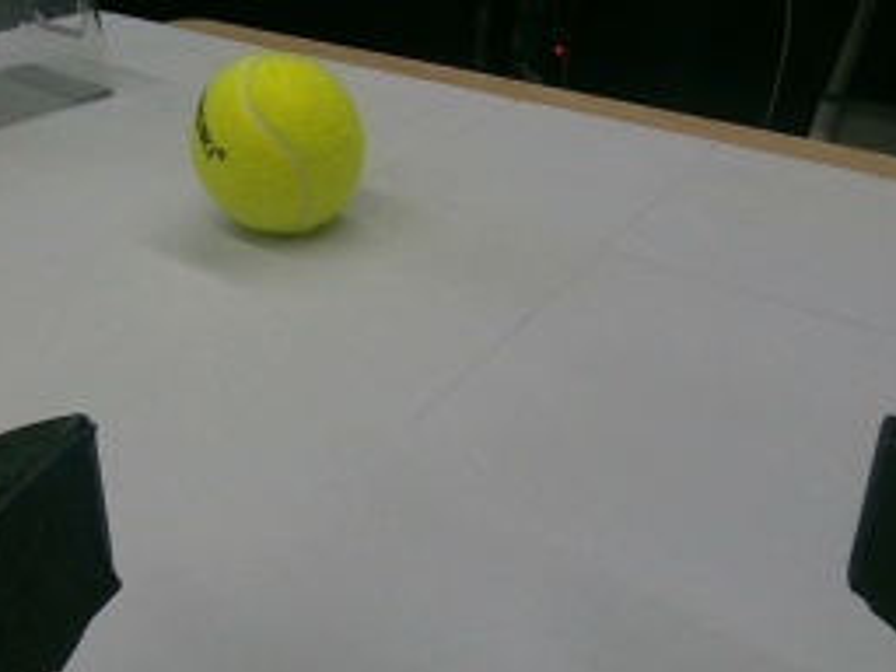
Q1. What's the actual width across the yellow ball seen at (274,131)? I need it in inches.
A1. 2.4 in

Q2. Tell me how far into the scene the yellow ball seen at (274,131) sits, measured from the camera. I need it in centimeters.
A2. 26.3 cm

